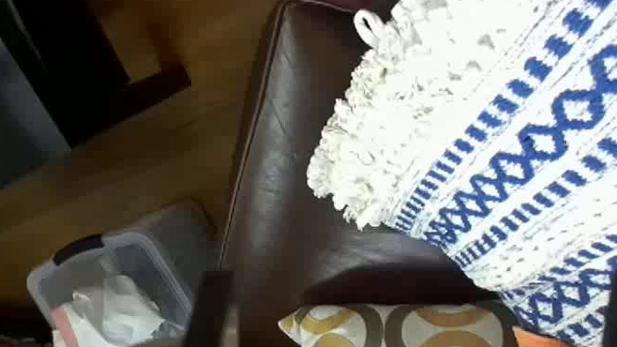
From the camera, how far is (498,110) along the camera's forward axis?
0.563 meters

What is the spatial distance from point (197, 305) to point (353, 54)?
0.713m

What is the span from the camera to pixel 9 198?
1.659m

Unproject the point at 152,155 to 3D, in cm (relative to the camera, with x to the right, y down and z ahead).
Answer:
(-34.7, -4.0, 152.3)

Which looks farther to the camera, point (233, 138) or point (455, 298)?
point (233, 138)

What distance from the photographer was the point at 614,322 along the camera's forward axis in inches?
6.16

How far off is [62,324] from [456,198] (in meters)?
0.889

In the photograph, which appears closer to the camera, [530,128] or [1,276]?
[530,128]

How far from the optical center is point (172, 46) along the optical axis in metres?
1.420

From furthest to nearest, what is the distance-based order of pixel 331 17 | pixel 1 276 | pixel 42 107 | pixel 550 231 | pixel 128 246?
pixel 1 276
pixel 128 246
pixel 42 107
pixel 331 17
pixel 550 231

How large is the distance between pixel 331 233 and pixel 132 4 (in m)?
0.756

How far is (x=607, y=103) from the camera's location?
51.5cm

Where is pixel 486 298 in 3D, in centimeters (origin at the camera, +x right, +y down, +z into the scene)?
(22.7, 16.1, 88.0)

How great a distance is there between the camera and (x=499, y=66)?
1.763 ft

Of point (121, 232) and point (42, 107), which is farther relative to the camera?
point (121, 232)

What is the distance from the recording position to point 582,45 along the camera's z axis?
499 mm

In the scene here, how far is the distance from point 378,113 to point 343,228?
28.1 cm

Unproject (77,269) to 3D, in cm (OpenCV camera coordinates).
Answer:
(-45.2, 18.8, 132.0)

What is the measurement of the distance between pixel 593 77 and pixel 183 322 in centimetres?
93.5

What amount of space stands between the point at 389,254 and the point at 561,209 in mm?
324

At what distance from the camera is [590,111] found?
525mm

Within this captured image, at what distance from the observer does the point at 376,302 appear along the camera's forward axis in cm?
92.4

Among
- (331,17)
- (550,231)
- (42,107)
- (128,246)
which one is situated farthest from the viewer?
(128,246)
